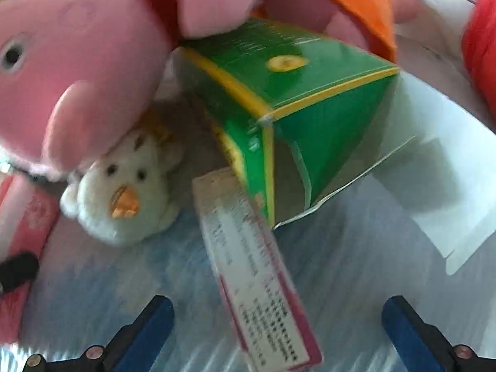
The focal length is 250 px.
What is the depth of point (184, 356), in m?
0.103
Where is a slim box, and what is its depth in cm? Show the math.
Location: (259, 276)
Edge pixels: (218, 286), (283, 261)
Apparent span = sqrt((283 - 218)^2 + (286 - 261)^2) = 70 px
Physical span ≈ 3.2 cm
Distance from the camera = focal length * physical span / apparent span = 250 * 3.2 / 70 = 11.4 cm
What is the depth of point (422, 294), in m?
0.112
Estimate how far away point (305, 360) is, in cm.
9.7
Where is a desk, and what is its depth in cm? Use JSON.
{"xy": [366, 293], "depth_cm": 11.4}
